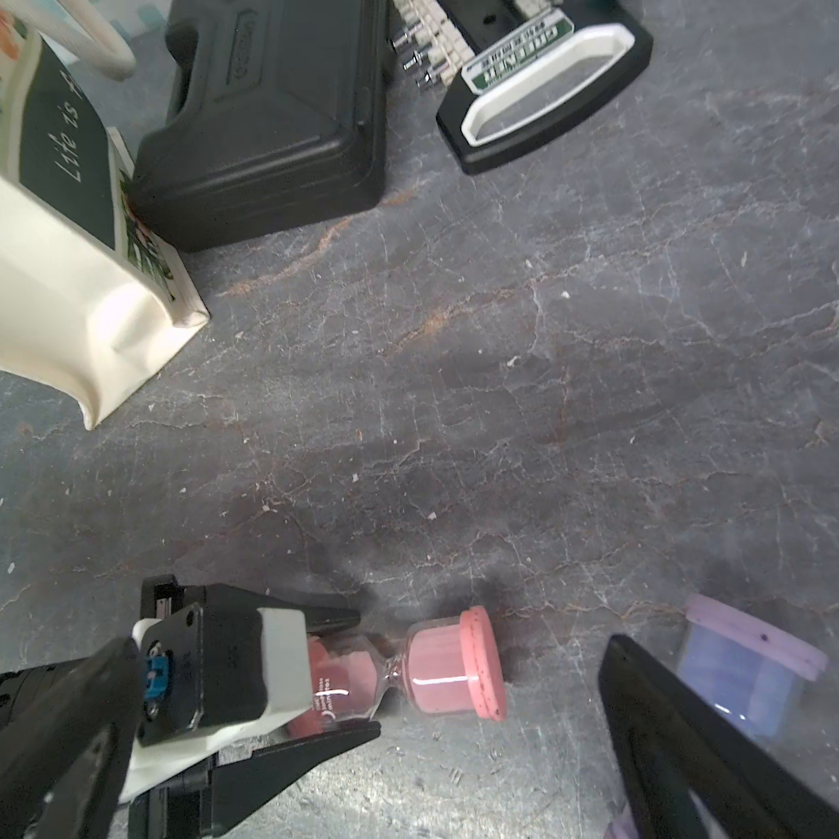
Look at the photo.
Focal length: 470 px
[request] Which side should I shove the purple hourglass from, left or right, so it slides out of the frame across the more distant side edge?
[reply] right
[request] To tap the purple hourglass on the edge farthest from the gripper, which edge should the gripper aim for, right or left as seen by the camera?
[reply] right
